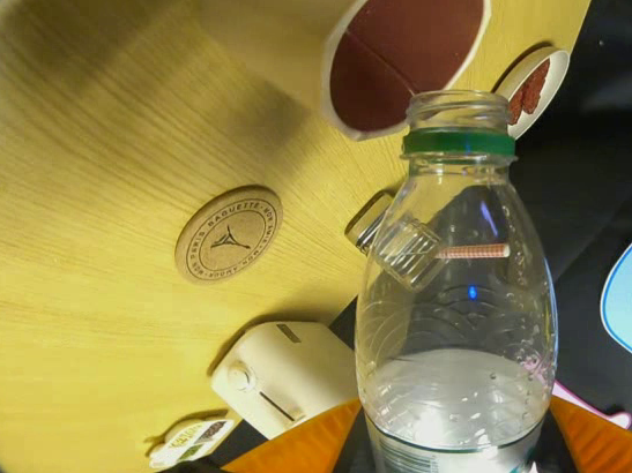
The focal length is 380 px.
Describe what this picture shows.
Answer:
A clear bottle with a green neck ring is held near the camera over a wooden table with a round coaster, a pale container with a dark red inside, a small glass jar and a cream-colored appliance-like object.
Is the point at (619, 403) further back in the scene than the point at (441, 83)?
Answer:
Yes.
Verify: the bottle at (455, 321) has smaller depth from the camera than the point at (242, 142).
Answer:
Yes.
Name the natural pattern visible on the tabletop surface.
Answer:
Wood grain
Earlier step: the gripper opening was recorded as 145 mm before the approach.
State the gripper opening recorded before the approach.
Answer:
145 mm
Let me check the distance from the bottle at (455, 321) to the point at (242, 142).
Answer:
My estimate is 0.184 metres.
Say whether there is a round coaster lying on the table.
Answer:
Yes, there is.
